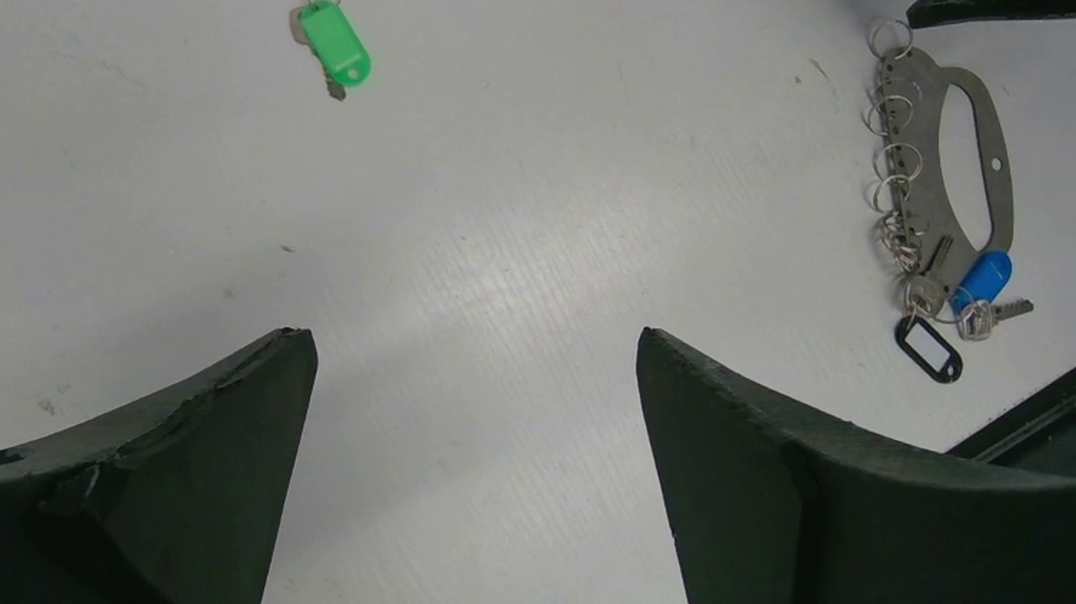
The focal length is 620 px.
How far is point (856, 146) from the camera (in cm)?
34.8
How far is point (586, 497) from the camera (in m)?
0.323
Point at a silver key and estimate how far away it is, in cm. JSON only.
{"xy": [337, 90], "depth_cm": 32.1}
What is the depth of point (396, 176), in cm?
32.2
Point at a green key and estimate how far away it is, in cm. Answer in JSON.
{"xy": [333, 39], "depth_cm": 31.8}
